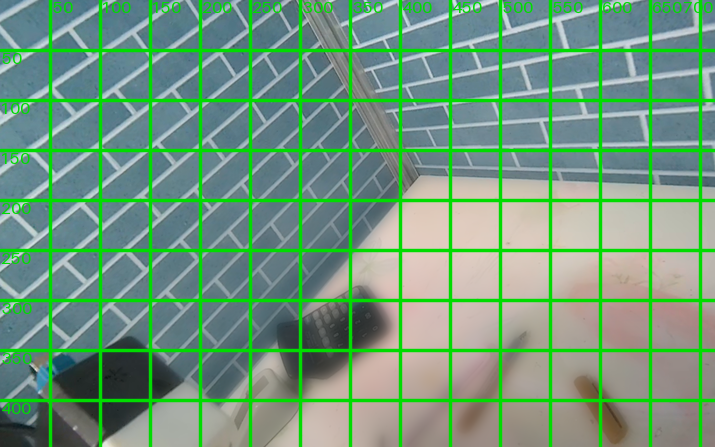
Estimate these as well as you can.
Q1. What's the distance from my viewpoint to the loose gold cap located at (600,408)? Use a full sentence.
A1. From the lens, the loose gold cap located at (600,408) is about 0.380 m away.

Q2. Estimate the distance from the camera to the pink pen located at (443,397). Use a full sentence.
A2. The distance between the lens and the pink pen located at (443,397) is 0.471 m.

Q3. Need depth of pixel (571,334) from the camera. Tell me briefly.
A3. The camera depth at pixel (571,334) is 0.457 m.

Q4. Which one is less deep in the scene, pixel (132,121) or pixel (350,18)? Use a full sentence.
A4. Weighing pixel (132,121) against pixel (350,18) for camera distance, the nearer is pixel (132,121).

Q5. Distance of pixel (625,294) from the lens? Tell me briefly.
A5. Pixel (625,294) has a depth from the camera of 0.457 m.

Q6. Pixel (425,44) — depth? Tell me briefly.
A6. The image puts pixel (425,44) at a depth of 0.653 m.

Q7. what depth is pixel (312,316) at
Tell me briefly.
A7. Pixel (312,316) is at a depth of 0.659 m.

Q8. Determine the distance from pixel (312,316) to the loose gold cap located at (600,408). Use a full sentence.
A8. The distance from pixel (312,316) to the loose gold cap located at (600,408) is 0.391 m.

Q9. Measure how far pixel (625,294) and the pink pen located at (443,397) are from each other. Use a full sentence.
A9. Measured point to point, pixel (625,294) and the pink pen located at (443,397) are 0.211 m apart.

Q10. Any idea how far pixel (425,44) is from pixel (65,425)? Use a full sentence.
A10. Measured point to point, pixel (425,44) and pixel (65,425) are 0.643 m apart.

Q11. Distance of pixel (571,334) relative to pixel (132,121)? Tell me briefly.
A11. Pixel (132,121) and pixel (571,334) sit about 0.599 m from each other.

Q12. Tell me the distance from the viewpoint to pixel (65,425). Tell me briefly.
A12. Looking through the camera, pixel (65,425) is about 0.110 m away.

